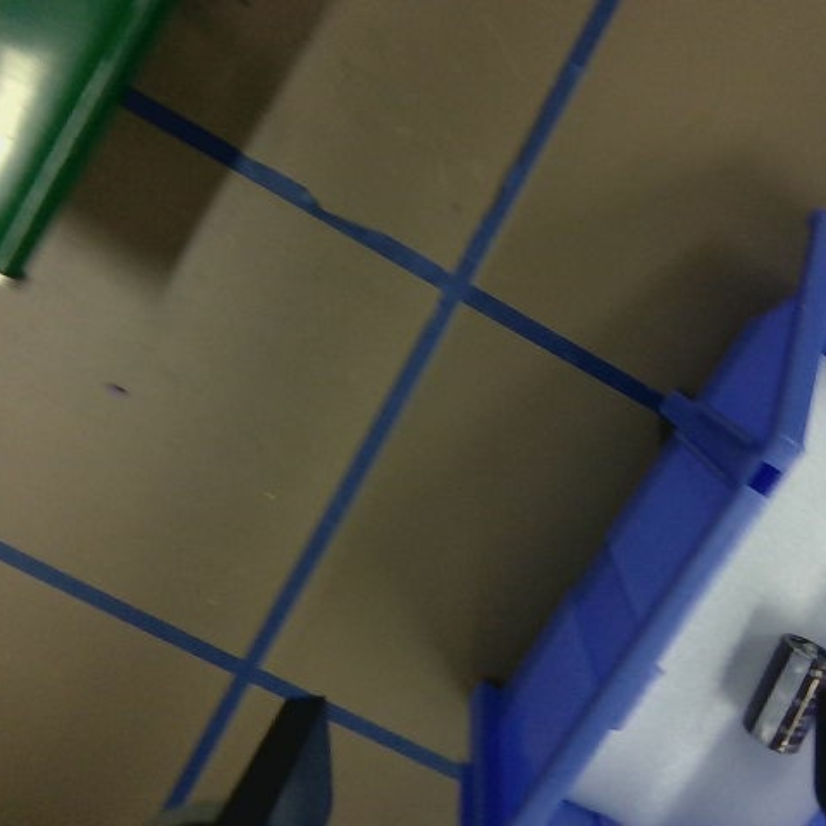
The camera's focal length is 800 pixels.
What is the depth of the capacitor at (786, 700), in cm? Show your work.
Real size ≈ 5.8 cm
Edge pixels: (766, 743), (814, 643)
Size in pixels = √((814 − 766)² + (743 − 643)²) = 111 px
Depth = focal length × real size / size in pixels = 800 × 5.8 / 111 = 41.8 cm
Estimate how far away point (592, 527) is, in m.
0.403
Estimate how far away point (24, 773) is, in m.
0.421
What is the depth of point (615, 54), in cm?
35.6
